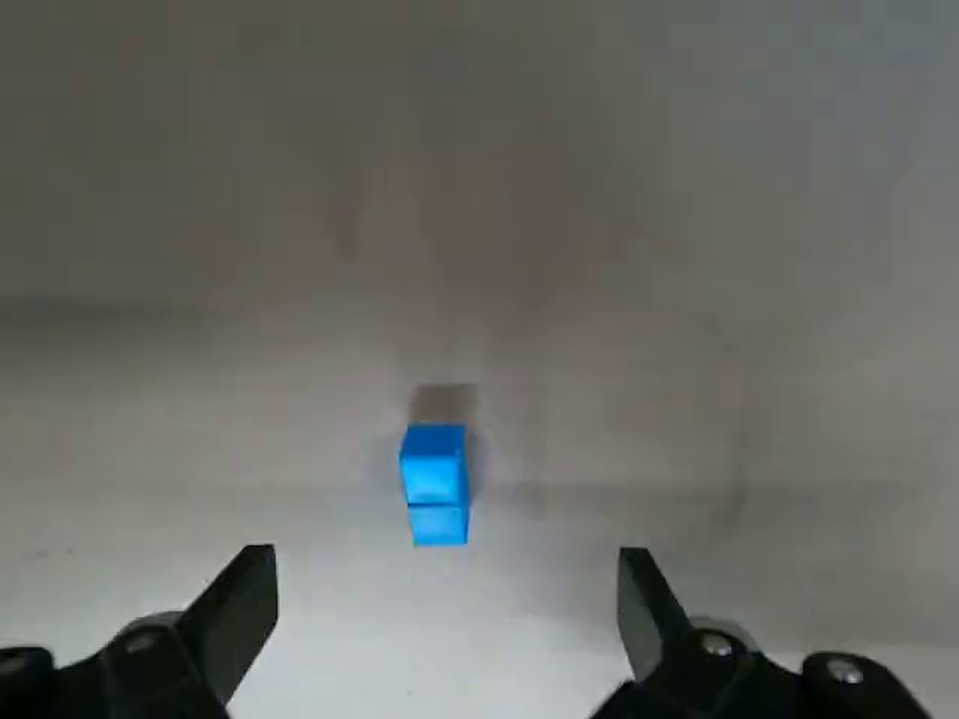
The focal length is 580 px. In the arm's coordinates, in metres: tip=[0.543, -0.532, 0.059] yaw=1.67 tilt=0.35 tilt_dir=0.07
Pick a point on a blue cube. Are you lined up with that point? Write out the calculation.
Blue cube: at (436, 483)
Going straight down, the gripper lands at: (459, 476)
Offset right in the picture: about -0.006 m
Offset up in the picture: about -0.002 m
Picture right, in the arm's axes = (cos(yaw), sin(yaw)) = (cos(1.67), sin(1.67)) = (-0.099, 0.995)
Picture up, in the arm's axes = (-sin(yaw), cos(yaw)) = (-0.995, -0.099)
Move = offset right * picture right + offset up * picture up = -0.006 * (-0.099, 0.995) + (-0.002) * (-0.995, -0.099) = (0.003, -0.006) m
Target = tip + move = (0.543, -0.532) + (0.003, -0.006) = (0.546, -0.538) m
Length of the move = sqrt(0.003^2 + (-0.006)^2) = 0.007 m
Lined up (within 0.02 m)? 0.007 < 0.02, so yes
